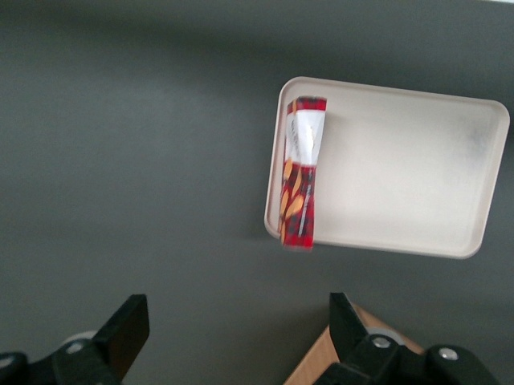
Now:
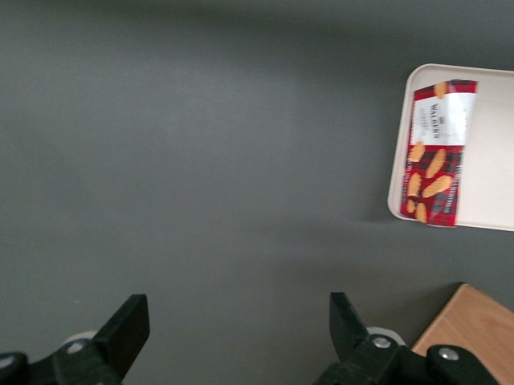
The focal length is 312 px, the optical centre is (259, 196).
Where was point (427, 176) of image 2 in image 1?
[292, 194]
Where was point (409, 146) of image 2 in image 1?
[284, 161]
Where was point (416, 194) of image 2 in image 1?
[283, 213]
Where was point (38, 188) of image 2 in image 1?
out of view
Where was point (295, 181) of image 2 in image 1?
[168, 197]
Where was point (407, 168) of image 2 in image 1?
[283, 184]
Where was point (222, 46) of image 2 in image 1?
[86, 54]
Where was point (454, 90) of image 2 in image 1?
[302, 107]
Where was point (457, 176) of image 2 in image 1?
[308, 197]
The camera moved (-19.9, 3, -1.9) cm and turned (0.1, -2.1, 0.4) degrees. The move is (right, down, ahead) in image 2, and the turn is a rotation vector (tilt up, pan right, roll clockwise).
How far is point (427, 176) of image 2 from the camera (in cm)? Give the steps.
Match in image 1: (292, 194)
Lens distortion: small
With the camera's turn undone = (292, 194) rotated by (-0.1, 2.1, -0.4) degrees = (304, 194)
Shift in x = 304 - 427 = -123 px
Pixels from centre = 304 - 259 = 45 px
Depth = (focal length * move right - pixels from centre * move ahead) / shift = (312 * (-19.9) - 45 * (-1.9)) / (-123) = (-6208.8 - (-85.5)) / (-123) = -6123.3 / (-123) = 49.8 cm
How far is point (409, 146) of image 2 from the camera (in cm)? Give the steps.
Match in image 1: (284, 161)
Lens distortion: small
With the camera's turn undone = (284, 161) rotated by (-0.1, 2.1, -0.4) degrees = (295, 161)
Shift in x = 295 - 409 = -114 px
Pixels from centre = 295 - 259 = 36 px
Depth = (focal length * move right - pixels from centre * move ahead) / shift = (312 * (-19.9) - 36 * (-1.9)) / (-114) = (-6208.8 - (-68.4)) / (-114) = -6140.4 / (-114) = 53.9 cm
